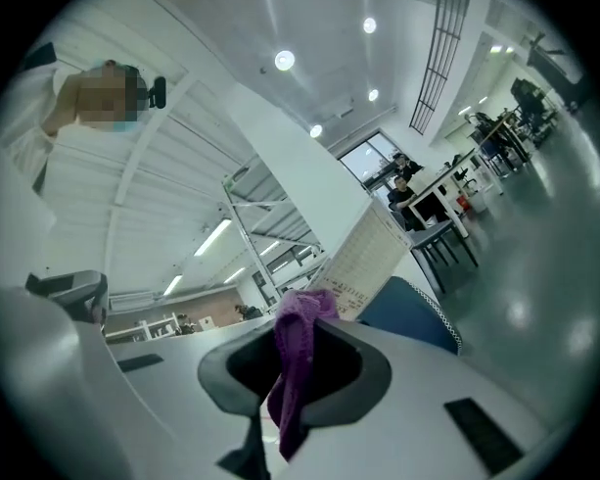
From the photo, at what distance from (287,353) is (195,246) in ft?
12.241

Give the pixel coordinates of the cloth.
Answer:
(294, 372)

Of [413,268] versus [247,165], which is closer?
[413,268]

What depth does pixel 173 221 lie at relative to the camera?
2.068 meters

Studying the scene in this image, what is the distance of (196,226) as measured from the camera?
2522mm

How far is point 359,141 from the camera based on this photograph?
16.889 ft

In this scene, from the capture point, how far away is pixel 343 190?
0.523m

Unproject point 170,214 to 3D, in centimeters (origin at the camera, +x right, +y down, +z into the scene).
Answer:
(-206.2, -42.6, 191.4)

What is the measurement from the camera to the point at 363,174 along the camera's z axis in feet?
17.058

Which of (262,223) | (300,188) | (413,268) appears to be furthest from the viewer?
(262,223)

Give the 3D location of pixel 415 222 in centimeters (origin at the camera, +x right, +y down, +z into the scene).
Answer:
(180.5, -27.6, 197.0)

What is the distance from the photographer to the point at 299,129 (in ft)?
1.977

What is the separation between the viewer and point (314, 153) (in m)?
0.570

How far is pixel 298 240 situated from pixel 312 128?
4432 millimetres

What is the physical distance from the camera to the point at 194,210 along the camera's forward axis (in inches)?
85.58

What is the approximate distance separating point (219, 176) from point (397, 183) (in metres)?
2.798

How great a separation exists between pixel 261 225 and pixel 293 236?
636mm

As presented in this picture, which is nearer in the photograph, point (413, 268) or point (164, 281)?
point (413, 268)
